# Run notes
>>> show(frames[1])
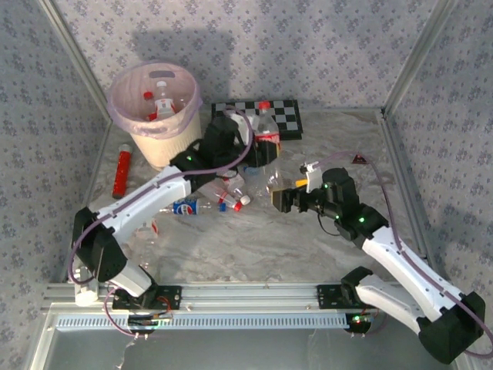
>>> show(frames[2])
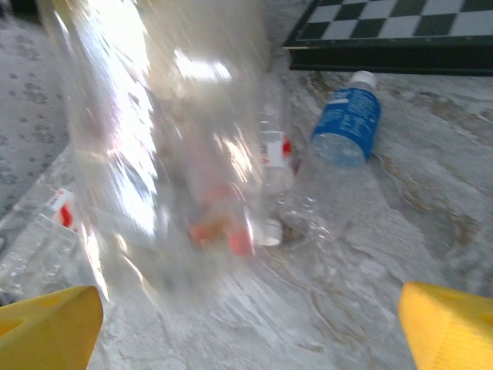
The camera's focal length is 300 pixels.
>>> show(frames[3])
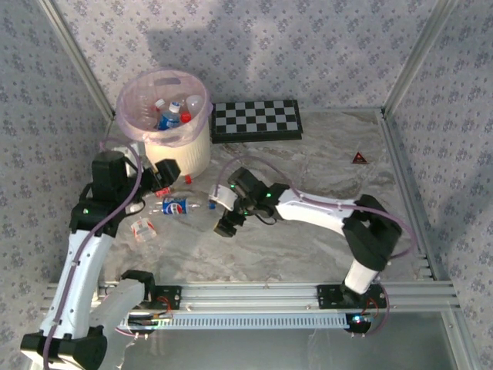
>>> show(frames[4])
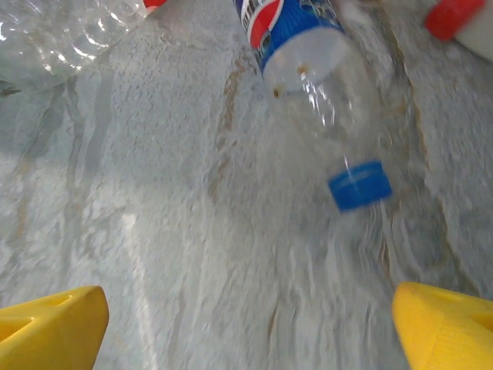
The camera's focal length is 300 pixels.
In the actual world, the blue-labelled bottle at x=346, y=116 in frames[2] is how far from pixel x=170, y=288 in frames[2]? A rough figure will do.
Around 279 millimeters

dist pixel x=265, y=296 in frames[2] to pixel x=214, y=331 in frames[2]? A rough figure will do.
Around 65 millimeters

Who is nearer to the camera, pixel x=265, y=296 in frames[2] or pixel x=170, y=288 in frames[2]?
Pixel x=265, y=296 in frames[2]

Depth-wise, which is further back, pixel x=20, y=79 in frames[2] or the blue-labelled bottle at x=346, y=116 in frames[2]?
Pixel x=20, y=79 in frames[2]

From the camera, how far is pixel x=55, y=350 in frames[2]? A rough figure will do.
Around 74 millimeters

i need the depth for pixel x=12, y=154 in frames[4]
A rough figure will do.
Around 222 millimeters

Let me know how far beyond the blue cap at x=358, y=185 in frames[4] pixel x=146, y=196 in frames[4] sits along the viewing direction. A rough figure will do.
Around 53 millimeters

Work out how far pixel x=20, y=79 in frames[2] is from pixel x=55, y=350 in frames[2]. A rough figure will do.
Around 718 millimeters

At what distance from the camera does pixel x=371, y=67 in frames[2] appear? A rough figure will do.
Around 410 millimeters

